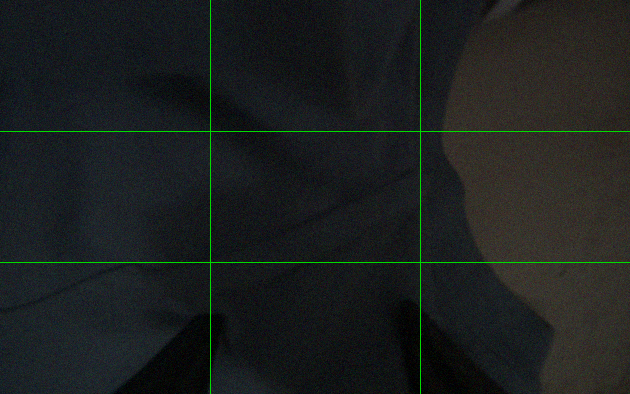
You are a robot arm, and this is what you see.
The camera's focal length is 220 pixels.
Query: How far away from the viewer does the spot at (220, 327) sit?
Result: about 3.1 inches
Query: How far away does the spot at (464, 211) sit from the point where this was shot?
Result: about 3.7 inches
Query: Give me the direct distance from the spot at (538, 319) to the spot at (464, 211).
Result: about 2.3 inches
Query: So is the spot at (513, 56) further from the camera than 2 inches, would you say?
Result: yes
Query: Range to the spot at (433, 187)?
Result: about 3.6 inches
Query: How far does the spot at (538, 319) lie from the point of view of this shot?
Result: about 3.8 inches
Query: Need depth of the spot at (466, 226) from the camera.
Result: about 3.7 inches
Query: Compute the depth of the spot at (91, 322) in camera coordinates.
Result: about 3.2 inches
